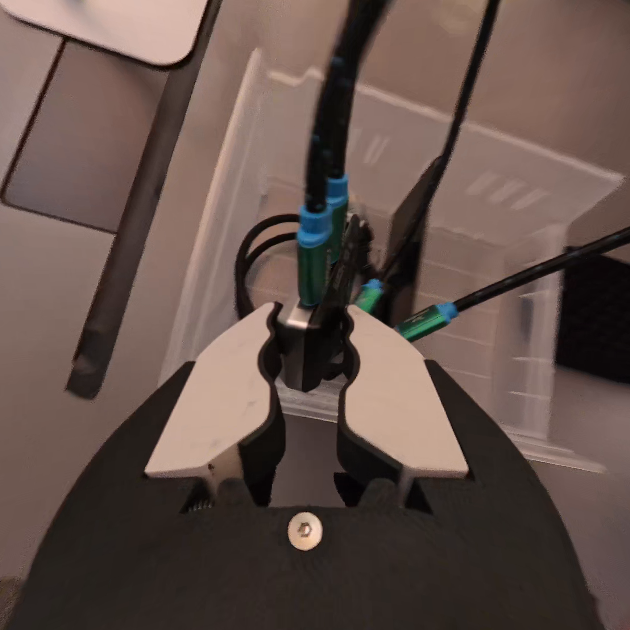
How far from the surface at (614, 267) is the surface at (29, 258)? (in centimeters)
56.3 cm
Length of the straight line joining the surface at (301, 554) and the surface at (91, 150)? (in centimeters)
34.5 cm
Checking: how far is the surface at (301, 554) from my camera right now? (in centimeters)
4.5 cm
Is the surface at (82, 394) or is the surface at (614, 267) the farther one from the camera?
the surface at (614, 267)
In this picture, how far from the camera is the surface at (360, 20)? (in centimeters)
6.6 cm
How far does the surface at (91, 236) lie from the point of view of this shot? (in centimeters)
25.3 cm
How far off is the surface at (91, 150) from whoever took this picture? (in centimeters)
26.4 cm
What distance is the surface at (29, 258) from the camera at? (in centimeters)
24.2 cm
